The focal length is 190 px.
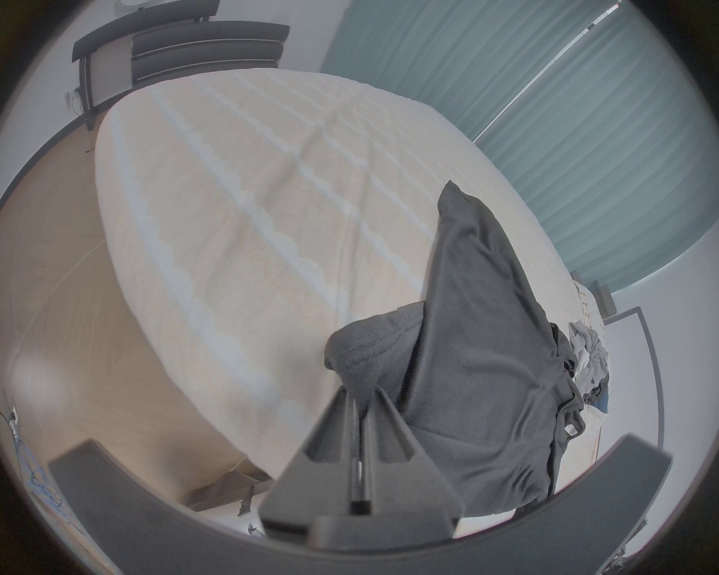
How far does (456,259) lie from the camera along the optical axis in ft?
0.692

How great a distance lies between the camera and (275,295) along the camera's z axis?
0.121 m

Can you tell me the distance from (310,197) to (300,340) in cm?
12.4

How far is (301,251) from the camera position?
0.141 m

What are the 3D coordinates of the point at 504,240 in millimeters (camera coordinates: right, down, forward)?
(232, -73, 259)

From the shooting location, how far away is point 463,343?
172mm

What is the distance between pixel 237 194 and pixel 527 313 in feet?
1.356

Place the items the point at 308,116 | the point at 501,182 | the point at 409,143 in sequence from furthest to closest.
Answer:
1. the point at 501,182
2. the point at 409,143
3. the point at 308,116

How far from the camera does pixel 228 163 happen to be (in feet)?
0.455

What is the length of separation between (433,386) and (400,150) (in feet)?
1.154

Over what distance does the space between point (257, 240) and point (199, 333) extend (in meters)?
0.073

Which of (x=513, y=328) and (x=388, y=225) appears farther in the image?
(x=513, y=328)

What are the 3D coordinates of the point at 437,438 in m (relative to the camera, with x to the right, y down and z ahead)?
(0.060, 0.115, 0.117)

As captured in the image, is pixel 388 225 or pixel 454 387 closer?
pixel 454 387

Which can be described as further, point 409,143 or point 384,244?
point 409,143

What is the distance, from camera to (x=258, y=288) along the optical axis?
118 mm

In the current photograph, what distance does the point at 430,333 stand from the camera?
0.147 meters

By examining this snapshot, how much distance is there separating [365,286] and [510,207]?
0.696 metres

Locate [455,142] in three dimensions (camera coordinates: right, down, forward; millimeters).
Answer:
(370, -545, 581)

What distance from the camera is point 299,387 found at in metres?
0.106

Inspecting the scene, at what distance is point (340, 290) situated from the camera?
5.63 inches

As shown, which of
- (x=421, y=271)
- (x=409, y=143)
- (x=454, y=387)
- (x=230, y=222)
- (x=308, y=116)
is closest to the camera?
(x=230, y=222)

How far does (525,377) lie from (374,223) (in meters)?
0.288
